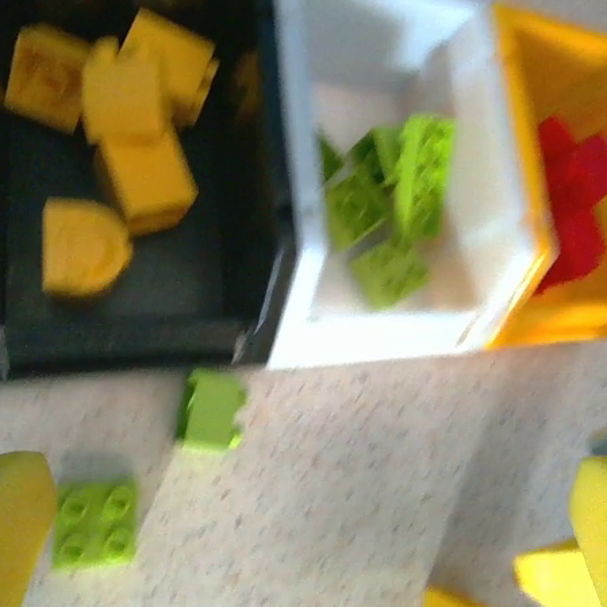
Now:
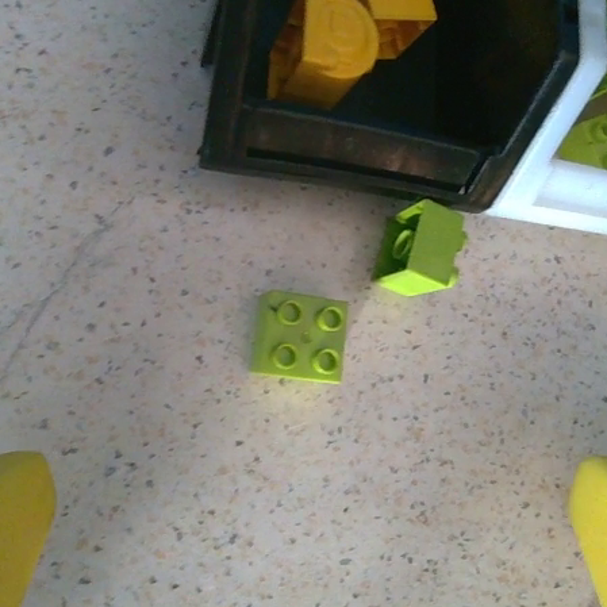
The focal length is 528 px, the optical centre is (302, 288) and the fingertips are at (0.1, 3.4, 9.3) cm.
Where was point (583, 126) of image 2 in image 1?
[364, 257]
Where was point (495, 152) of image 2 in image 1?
[252, 324]
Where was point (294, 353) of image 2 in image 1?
[81, 546]
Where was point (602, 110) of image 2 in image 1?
[379, 238]
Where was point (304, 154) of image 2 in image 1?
[70, 356]
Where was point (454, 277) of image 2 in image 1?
[237, 435]
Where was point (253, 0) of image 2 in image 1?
out of view
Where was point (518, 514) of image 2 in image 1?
out of view
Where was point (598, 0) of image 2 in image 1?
[311, 194]
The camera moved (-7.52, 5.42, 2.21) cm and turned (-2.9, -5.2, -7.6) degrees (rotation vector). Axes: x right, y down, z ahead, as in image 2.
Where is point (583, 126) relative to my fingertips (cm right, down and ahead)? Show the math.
In image 1: (364, 257)
Lens distortion: small
With the camera's turn undone = (364, 257) rotated by (2.9, 5.2, 7.6) degrees = (419, 241)
Shift in x = 419 - 583 = -164 px
Pixels from centre = 419 - 302 = 117 px
Depth = (focal length · move right - pixels from centre · move ahead) / shift = (528 · (-7.52) - 117 · 2.21) / (-164) = (-3970.56 - 258.57) / (-164) = -4229.13 / (-164) = 25.8 cm
Right of the camera ≈ 13.9 cm
Down from the camera ≈ -8.0 cm
From the fingertips = (right, down, depth) - fingertips = (13.9, -8.0, 25.8) - (0.1, 3.4, 9.3) = (13.8, -11.4, 16.5) cm
Between the fingers? no
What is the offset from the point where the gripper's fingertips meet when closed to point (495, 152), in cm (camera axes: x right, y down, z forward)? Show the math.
In image 1: (252, 324)
Lens distortion: small
With the camera's turn undone = (252, 324) rotated by (2.9, 5.2, 7.6) degrees = (297, 293)
Shift in x = 297 - 495 = -198 px
Pixels from centre = 297 - 302 = -5 px
Depth = (focal length · move right - pixels from centre · move ahead) / shift = (528 · (-7.52) - (-5) · 2.21) / (-198) = (-3970.56 - (-11.05)) / (-198) = -3959.51 / (-198) = 20.0 cm
Right of the camera = (x - centre x) · depth / focal length = (495 - 302) · 20.0 / 528 = 7.3 cm
Down from the camera = (y - centre y) · depth / focal length = (152 - 288) · 20.0 / 528 = -5.2 cm
From the fingertips = (right, down, depth) - fingertips = (7.3, -5.2, 20.0) - (0.1, 3.4, 9.3) = (7.2, -8.6, 10.7) cm
Between the fingers? no
